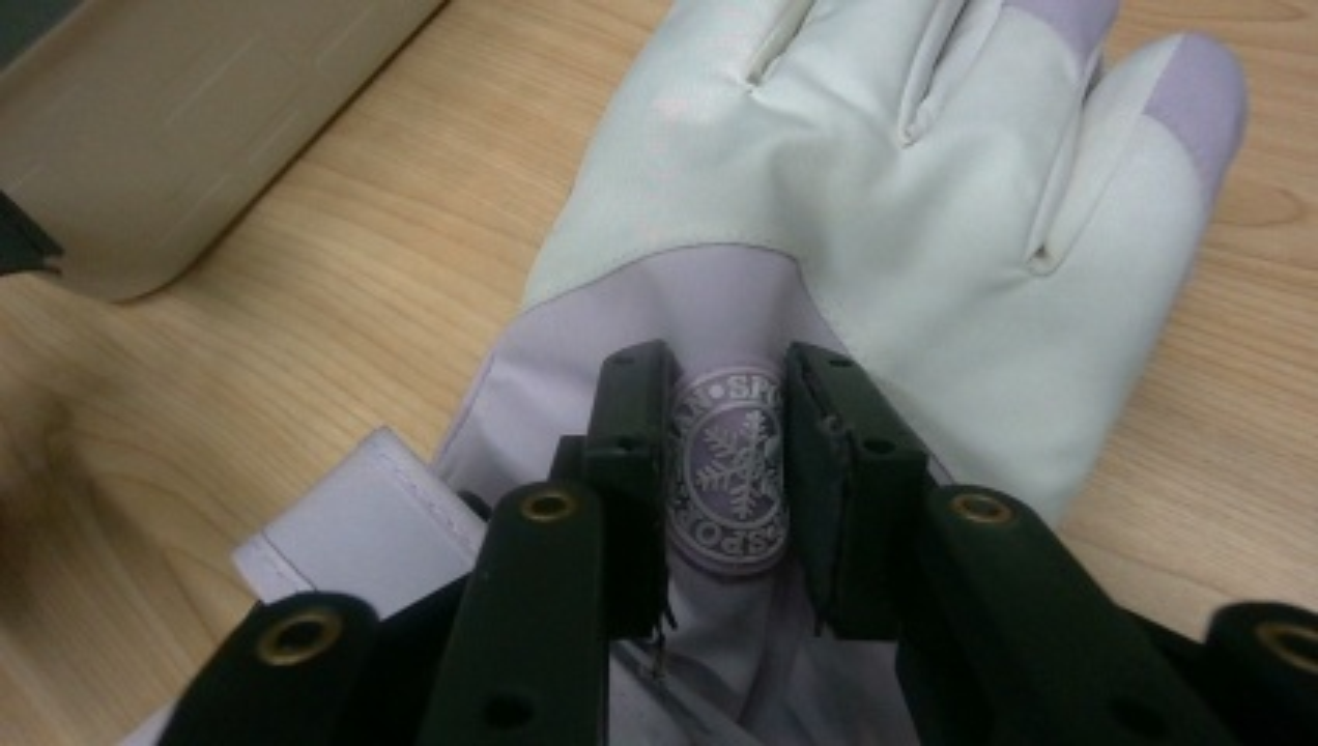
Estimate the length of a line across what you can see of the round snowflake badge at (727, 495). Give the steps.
Actual span ≈ 2.8 cm
Edge pixels: (727, 371), (727, 570)
Apparent span = 570 − 371 = 199 px
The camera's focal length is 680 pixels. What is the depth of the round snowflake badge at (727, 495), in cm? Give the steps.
Depth = focal length × actual span / apparent span = 680 × 2.8 / 199 = 9.6 cm
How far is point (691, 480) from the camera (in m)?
0.097
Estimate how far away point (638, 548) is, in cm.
7.5
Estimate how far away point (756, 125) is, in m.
0.117
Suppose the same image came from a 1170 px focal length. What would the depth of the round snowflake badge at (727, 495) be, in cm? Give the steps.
Depth = focal length × actual span / apparent span = 1170 × 2.8 / 199 = 16.5 cm
